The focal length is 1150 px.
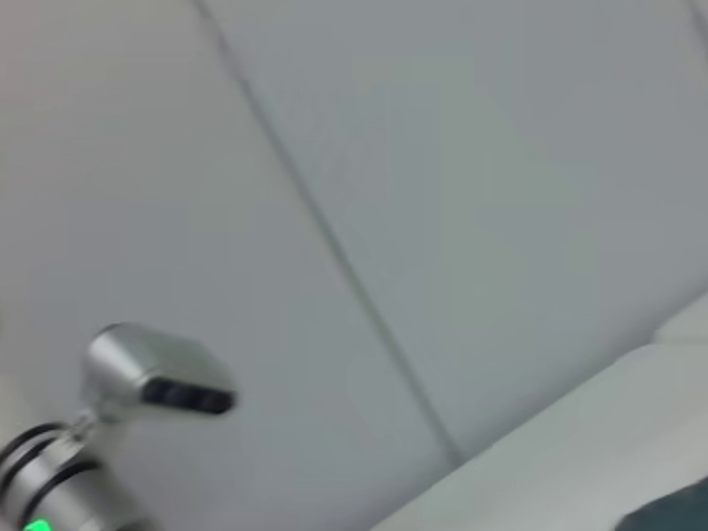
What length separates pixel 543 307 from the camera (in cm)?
100.0

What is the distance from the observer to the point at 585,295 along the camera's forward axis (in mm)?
1010

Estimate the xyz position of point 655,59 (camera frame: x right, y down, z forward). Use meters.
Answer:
(0.266, -0.181, 1.019)

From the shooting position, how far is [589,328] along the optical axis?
3.318ft

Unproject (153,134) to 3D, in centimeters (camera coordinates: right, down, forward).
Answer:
(-15.7, -10.3, 91.0)

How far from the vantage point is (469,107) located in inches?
38.46

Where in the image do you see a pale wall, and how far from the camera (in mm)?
[427,122], 968 mm

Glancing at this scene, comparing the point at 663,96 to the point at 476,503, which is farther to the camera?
the point at 663,96

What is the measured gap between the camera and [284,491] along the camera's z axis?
94.5 centimetres

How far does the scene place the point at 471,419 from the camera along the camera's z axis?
3.235ft

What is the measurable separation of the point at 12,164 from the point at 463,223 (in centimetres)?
36.6

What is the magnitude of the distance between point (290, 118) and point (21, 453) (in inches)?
15.64

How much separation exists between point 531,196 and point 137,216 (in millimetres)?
334

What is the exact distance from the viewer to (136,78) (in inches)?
35.63

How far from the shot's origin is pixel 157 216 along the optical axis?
35.91 inches

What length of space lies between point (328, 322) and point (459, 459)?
167 mm
